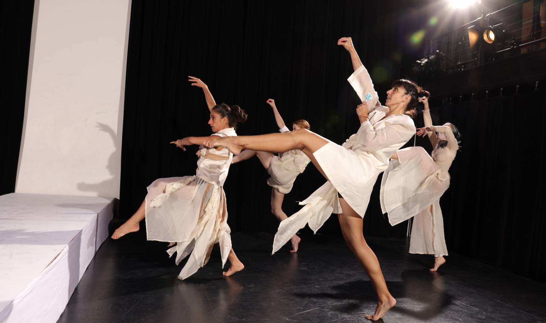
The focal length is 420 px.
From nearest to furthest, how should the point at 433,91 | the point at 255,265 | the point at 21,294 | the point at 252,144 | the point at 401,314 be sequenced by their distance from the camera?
the point at 21,294, the point at 252,144, the point at 401,314, the point at 255,265, the point at 433,91

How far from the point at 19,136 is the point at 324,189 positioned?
3.95m

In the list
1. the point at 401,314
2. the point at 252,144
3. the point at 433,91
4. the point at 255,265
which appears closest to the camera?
the point at 252,144

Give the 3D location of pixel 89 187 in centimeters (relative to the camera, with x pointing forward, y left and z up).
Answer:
(505, 221, -32)

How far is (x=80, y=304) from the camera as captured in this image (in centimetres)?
235

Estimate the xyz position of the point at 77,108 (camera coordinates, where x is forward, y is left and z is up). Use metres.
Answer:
(5.02, 2.35, 0.63)

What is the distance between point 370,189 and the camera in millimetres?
2424

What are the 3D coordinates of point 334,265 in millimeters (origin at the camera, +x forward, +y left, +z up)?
(3727, -543, -930)

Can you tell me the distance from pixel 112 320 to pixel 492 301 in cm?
253

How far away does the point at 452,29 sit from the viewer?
550 centimetres

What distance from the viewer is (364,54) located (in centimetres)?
558

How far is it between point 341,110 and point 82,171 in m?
3.33

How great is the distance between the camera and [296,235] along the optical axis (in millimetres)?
4426

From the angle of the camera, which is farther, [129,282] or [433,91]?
[433,91]

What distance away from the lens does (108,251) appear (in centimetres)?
364

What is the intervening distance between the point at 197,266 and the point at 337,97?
3.33 metres

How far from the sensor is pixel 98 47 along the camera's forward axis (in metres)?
5.09

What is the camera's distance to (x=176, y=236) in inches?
118

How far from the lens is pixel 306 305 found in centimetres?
262

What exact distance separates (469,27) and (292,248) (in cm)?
324

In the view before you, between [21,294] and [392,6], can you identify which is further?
[392,6]

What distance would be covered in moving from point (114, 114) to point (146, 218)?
8.22 ft
